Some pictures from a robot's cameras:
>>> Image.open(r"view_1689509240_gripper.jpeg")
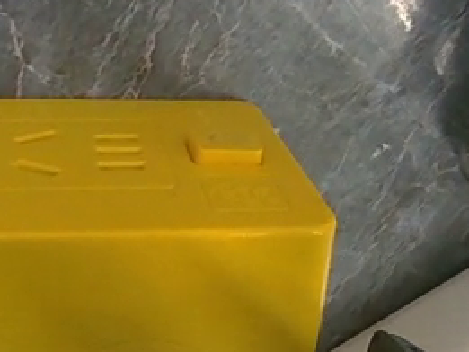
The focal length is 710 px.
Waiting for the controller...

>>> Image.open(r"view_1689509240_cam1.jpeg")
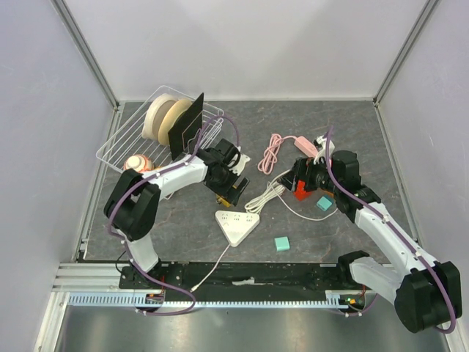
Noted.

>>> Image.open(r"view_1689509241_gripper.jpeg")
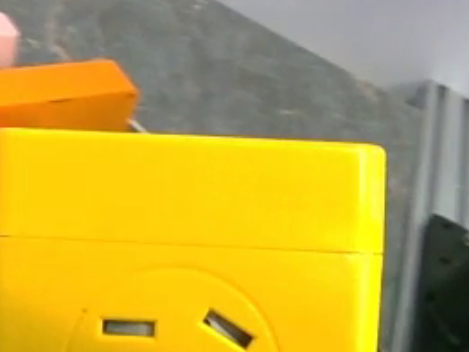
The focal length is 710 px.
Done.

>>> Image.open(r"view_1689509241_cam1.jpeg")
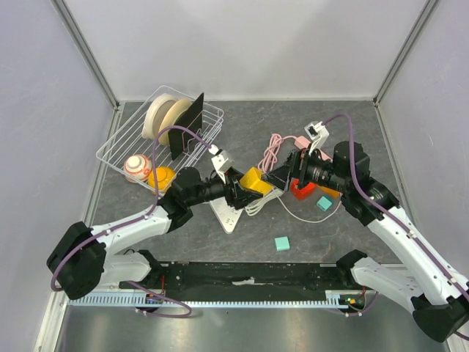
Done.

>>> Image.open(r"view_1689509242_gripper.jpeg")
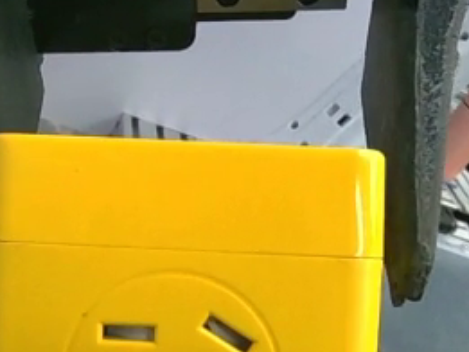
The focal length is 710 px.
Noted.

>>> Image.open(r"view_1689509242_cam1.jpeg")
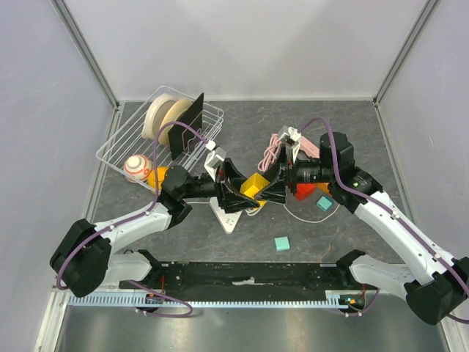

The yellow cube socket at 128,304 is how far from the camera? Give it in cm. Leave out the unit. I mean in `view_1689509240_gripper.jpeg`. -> 10.3
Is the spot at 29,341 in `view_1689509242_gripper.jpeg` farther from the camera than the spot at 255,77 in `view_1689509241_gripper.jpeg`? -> No
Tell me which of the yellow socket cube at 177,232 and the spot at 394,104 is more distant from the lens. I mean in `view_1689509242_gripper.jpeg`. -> spot at 394,104
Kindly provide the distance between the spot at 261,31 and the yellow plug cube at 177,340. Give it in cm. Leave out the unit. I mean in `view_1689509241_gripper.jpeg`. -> 59.6
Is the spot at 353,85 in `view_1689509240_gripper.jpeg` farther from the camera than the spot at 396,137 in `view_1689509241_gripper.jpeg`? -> No
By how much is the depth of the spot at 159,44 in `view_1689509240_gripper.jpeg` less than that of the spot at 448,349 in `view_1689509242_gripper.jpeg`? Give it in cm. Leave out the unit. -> 56.1
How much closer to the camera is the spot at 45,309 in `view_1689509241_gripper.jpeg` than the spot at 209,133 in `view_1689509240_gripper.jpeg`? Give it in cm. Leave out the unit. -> 3.4
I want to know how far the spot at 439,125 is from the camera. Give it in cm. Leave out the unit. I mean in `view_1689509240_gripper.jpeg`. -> 17.1
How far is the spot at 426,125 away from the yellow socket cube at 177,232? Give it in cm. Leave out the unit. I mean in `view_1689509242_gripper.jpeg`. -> 5.1
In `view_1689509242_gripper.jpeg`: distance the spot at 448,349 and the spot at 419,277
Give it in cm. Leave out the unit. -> 63.1
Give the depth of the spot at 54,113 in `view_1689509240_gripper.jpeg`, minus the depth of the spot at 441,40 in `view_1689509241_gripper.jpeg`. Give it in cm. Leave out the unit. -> -57.8
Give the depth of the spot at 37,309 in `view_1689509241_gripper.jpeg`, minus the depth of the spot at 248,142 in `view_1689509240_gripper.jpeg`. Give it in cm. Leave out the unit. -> -3.0
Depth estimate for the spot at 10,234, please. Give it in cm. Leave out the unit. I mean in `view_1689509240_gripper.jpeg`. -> 9.5
